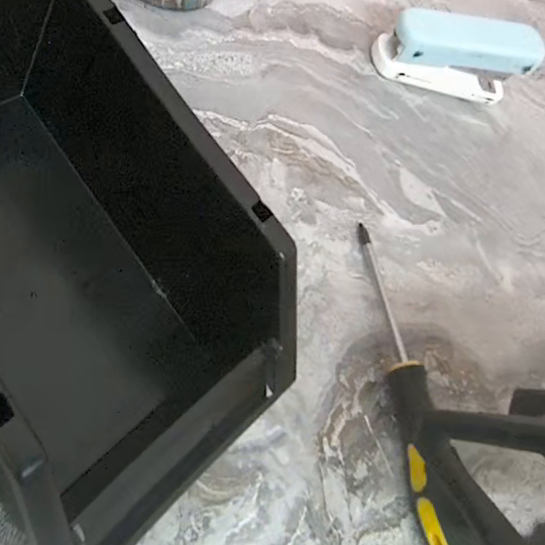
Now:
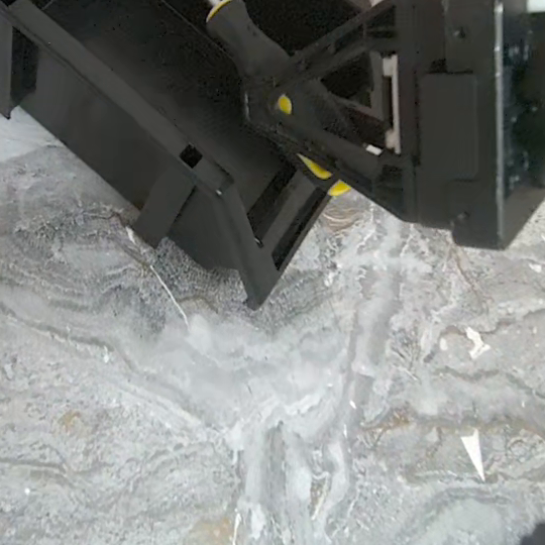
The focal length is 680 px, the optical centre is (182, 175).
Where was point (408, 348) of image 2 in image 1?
out of view
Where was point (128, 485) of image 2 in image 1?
out of view
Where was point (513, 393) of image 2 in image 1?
out of view
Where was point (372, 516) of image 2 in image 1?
out of view
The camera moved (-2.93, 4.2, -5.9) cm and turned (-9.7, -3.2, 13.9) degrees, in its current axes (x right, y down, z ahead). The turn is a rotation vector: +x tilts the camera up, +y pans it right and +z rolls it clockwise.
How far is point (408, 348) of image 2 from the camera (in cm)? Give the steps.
Same point in image 1: out of view, so can't triangulate
Depth ≈ 32.7 cm
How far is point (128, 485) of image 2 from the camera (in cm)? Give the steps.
Same point in image 1: out of view, so can't triangulate
Depth ≈ 27.3 cm
